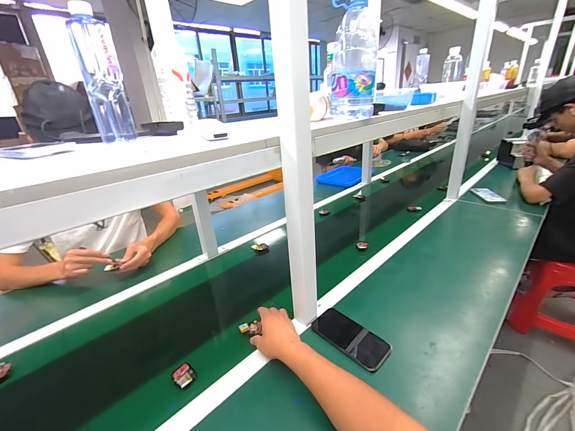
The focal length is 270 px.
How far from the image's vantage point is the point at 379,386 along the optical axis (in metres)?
0.488

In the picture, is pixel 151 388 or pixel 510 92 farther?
pixel 510 92

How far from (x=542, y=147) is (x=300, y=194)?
1.350 meters

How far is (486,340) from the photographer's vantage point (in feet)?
1.742

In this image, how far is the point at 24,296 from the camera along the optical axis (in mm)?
789

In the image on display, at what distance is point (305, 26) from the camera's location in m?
0.394

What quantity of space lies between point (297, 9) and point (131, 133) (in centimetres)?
37.4

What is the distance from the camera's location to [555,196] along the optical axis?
101.1 cm

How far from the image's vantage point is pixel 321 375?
1.367 feet

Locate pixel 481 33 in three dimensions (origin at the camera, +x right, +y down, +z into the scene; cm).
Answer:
(65.4, -61.8, 91.2)

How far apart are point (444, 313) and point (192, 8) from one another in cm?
252.4

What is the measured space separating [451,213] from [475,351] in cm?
72.0

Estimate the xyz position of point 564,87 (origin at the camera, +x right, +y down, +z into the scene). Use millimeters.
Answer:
(1121, -518, 1092)

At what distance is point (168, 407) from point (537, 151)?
5.424 ft

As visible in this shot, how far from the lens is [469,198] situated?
1.171m

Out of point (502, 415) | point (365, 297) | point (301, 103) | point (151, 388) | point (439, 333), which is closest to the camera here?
point (301, 103)

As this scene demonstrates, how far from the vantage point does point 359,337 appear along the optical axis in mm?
573

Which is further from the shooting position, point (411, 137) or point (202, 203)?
point (411, 137)

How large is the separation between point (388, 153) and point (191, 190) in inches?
83.49

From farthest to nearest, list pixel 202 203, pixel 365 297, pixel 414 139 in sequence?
pixel 414 139, pixel 202 203, pixel 365 297

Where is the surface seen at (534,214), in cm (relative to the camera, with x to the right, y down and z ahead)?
(89.3, -0.2, 97.5)

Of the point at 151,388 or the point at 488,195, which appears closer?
the point at 151,388

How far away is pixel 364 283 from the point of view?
71.7 cm
